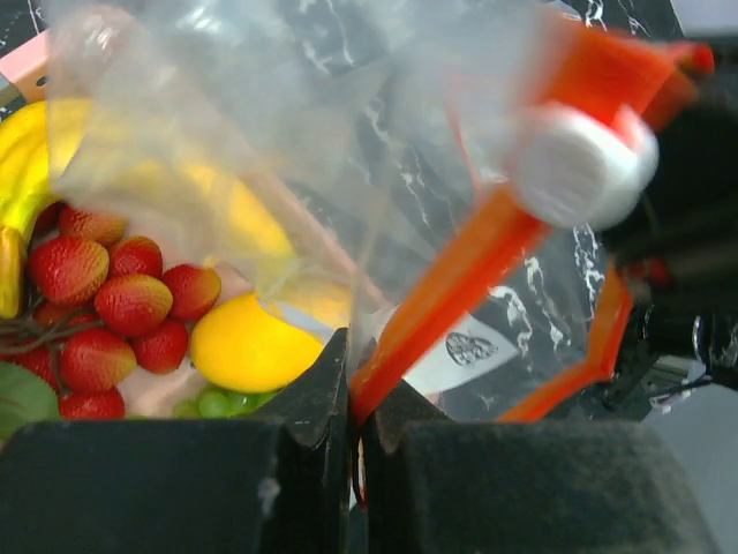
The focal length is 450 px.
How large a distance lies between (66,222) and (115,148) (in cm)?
5.4

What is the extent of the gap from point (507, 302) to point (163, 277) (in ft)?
0.992

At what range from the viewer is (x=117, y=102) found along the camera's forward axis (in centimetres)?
24.3

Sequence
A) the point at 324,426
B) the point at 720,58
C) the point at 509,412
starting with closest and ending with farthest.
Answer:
the point at 324,426 → the point at 720,58 → the point at 509,412

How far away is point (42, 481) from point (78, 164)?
24.5 cm

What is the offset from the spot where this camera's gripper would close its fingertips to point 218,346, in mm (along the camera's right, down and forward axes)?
(-86, 22, 129)

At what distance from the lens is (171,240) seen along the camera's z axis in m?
0.296

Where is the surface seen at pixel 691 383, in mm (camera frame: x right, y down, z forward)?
(340, 106, 459)

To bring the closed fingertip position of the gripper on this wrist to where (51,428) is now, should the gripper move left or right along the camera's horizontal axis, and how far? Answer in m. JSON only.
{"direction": "left", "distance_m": 0.021}

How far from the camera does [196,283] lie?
28.5 cm

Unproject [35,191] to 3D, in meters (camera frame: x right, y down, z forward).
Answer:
(-0.159, -0.043, 0.218)

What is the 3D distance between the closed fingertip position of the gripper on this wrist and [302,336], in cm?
13.6

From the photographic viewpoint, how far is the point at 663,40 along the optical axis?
0.498 m

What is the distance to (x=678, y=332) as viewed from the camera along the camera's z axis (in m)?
0.456

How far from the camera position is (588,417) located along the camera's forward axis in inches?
18.83

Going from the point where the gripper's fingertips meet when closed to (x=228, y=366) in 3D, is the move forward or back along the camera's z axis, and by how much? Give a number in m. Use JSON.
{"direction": "forward", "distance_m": 0.126}

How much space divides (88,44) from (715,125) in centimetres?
27.2

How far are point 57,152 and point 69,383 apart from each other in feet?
0.396

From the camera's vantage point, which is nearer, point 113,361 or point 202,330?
point 113,361

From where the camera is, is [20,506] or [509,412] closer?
[20,506]

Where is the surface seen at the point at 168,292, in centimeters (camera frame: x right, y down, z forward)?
(-11.3, 0.7, 26.5)

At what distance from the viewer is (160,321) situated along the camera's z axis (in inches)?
10.41

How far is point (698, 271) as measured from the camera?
133 millimetres

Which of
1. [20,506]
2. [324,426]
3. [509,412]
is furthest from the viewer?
[509,412]

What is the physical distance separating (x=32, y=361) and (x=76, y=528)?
11.09 inches

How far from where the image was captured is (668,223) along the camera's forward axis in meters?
0.136

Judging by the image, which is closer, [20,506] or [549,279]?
[20,506]
